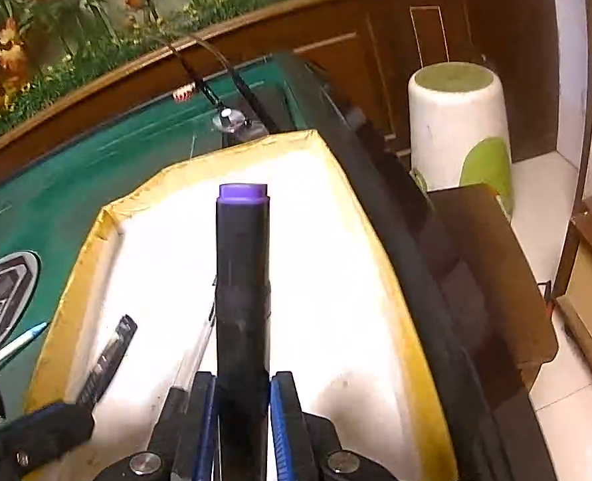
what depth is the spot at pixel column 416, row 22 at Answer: Approx. 113.4 cm.
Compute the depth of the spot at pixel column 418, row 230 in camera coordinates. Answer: Approx. 25.9 cm.
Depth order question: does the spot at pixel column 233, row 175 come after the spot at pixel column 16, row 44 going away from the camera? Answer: Nope.
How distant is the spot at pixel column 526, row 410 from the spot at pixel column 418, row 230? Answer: Approx. 13.4 cm.
